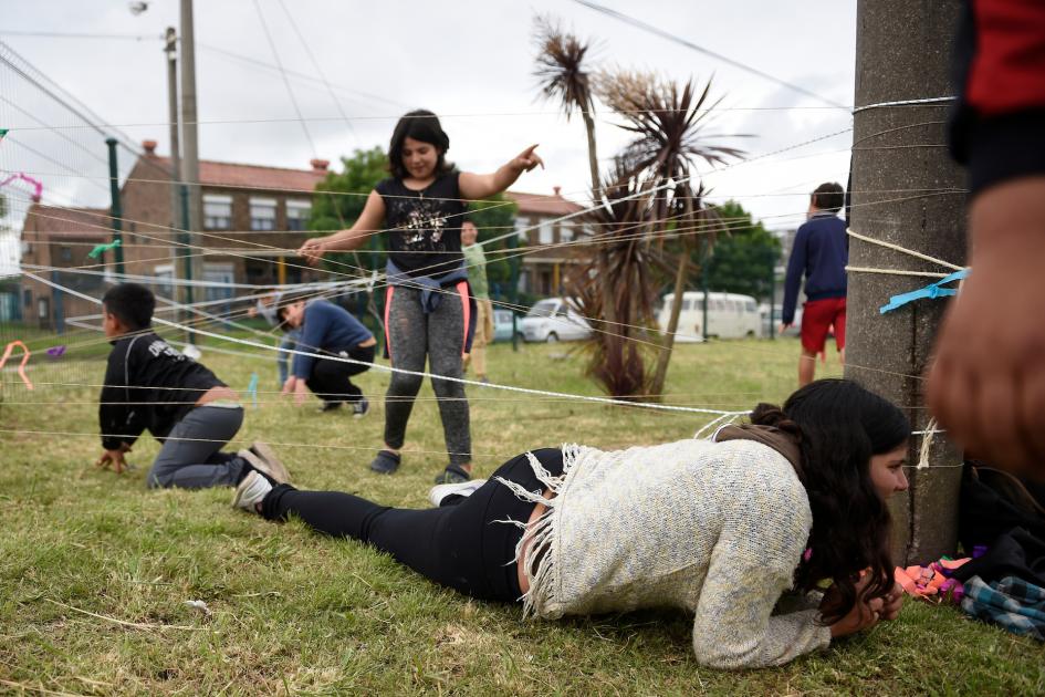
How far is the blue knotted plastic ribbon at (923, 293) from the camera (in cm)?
202.9
